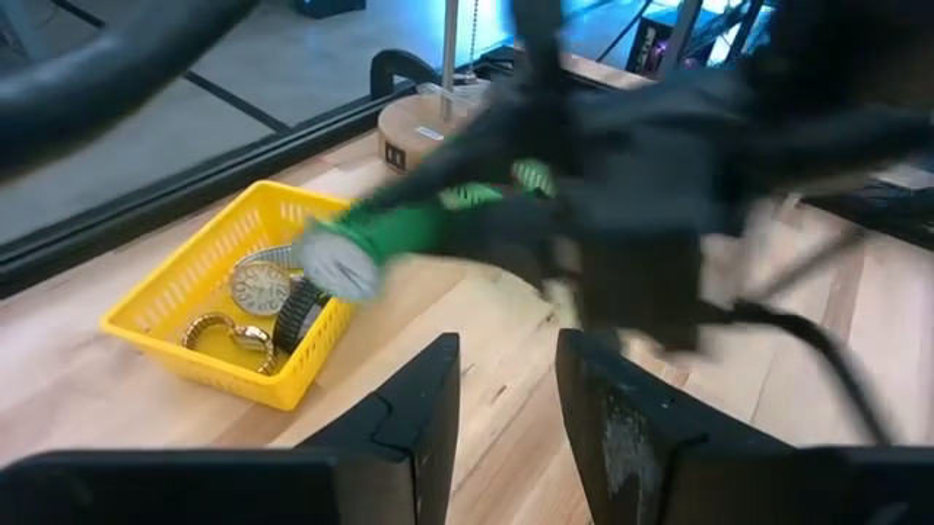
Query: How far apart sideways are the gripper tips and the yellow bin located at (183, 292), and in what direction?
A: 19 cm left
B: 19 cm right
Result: A
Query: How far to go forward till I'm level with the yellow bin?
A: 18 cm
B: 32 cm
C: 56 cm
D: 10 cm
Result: A
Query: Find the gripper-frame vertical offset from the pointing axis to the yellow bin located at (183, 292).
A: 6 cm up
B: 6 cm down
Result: B
